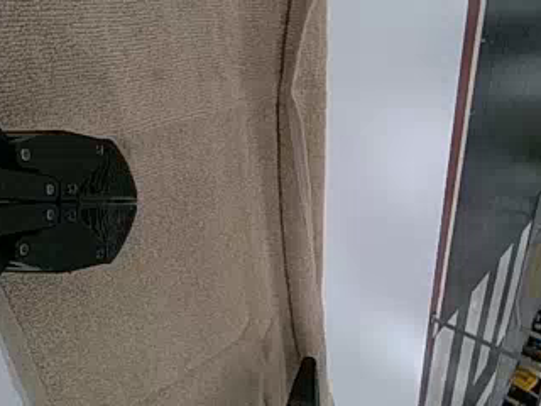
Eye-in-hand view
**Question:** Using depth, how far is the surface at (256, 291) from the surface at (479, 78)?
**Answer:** 125.0 inches

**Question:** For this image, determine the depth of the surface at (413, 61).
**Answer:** 16.7 inches

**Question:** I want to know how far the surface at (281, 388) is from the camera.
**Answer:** 14.2 inches

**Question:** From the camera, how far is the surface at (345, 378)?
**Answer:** 20.1 inches

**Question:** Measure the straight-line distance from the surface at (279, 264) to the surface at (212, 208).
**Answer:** 3.7 inches

